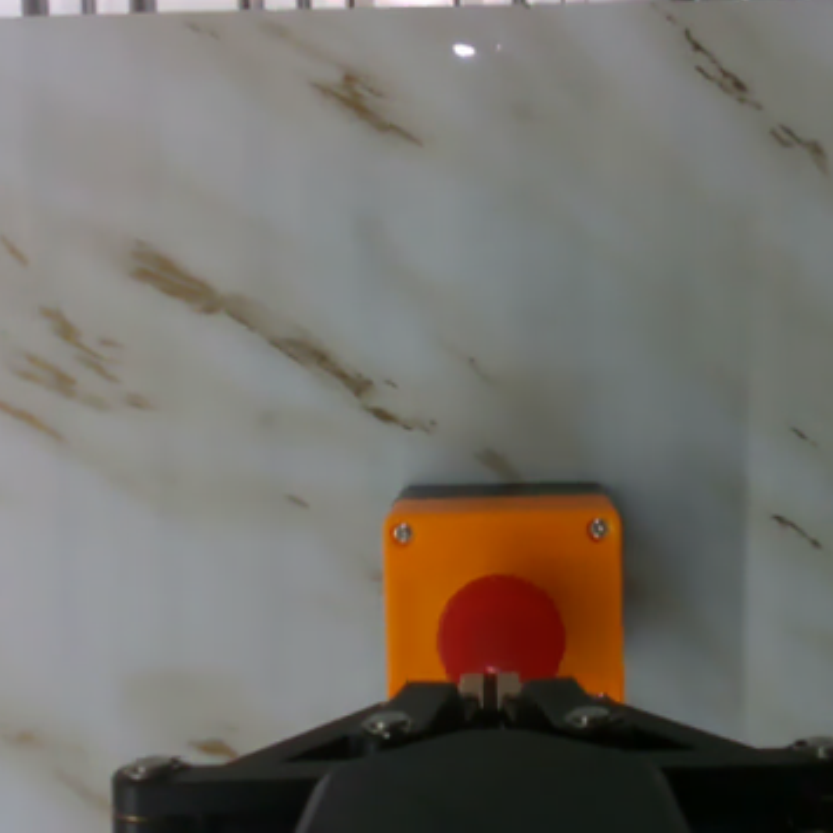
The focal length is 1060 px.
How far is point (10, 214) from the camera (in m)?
0.385
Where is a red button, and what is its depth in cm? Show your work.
Pixel: (498, 620)
Endpoints: (439, 627), (564, 627)
Size in the image = 564 - 439 = 125 px
Physical size: about 3.7 cm
Distance = focal length * physical size / size in the image = 1060 * 3.7 / 125 = 31.4 cm
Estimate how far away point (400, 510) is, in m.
0.343
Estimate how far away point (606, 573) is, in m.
0.336
